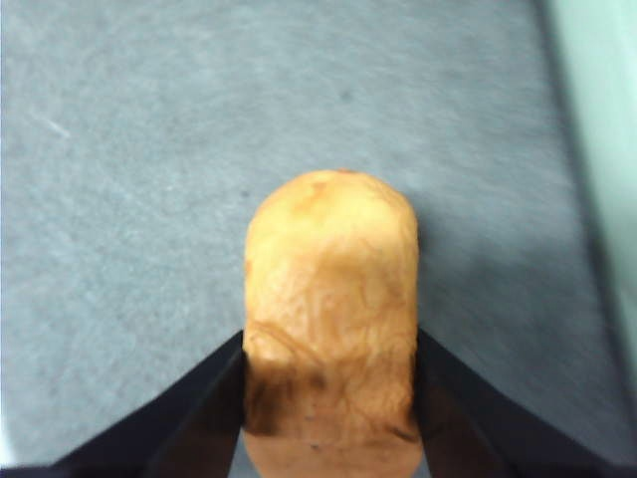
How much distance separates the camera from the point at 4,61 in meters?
0.152

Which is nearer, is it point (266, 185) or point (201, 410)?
point (201, 410)

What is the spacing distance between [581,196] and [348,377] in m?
0.115

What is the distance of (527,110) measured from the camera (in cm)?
16.4

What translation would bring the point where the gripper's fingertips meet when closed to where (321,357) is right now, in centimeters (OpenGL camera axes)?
(-0.2, 0.3, 2.2)

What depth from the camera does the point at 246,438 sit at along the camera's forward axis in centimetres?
10.4

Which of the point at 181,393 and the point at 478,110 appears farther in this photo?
the point at 478,110

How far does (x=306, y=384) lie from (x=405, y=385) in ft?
0.076

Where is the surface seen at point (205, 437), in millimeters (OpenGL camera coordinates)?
(-24, -39, -88)

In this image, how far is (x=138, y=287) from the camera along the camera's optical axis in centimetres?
15.5

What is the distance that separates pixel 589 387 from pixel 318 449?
119 mm

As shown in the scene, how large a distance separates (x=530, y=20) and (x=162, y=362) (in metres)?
0.178

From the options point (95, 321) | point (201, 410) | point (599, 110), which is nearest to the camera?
point (201, 410)

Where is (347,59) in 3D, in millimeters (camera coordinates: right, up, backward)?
(8, 63, -160)

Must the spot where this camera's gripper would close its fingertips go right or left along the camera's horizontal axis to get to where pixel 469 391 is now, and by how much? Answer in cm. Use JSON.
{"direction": "right", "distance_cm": 2.7}

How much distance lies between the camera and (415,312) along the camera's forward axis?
11.2 cm

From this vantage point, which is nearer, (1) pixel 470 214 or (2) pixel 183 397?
(2) pixel 183 397

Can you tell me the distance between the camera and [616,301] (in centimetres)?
14.5

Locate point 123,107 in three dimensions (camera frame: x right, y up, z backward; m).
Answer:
(-0.069, 0.045, -0.155)

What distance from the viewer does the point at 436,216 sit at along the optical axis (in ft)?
0.532

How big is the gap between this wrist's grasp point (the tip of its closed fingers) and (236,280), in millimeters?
49

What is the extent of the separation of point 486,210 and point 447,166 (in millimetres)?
21

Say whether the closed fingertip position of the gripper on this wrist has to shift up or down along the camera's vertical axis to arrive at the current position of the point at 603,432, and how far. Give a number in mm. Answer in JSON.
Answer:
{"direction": "down", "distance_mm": 43}

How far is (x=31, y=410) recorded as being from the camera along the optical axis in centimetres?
15.2

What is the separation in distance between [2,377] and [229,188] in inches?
3.93

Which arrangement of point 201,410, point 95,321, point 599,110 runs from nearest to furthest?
point 201,410 < point 599,110 < point 95,321

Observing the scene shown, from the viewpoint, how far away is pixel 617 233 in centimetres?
13.0
